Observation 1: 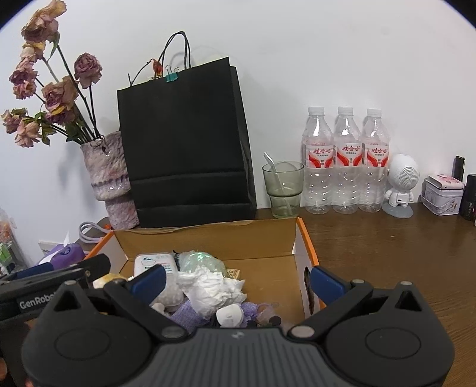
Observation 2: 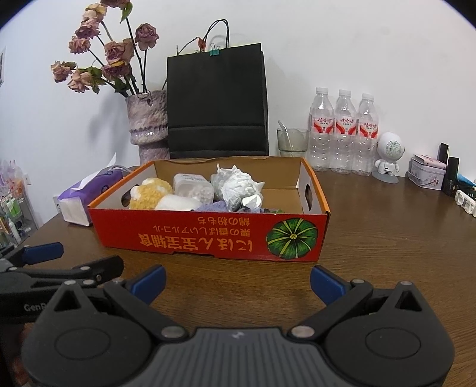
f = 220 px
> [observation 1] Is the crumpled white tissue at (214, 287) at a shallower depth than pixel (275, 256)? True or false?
true
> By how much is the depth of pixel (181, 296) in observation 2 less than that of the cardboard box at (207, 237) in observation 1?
119mm
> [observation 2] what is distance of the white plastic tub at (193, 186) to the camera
367mm
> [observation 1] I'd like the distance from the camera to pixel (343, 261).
317mm
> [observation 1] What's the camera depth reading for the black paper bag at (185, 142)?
381mm
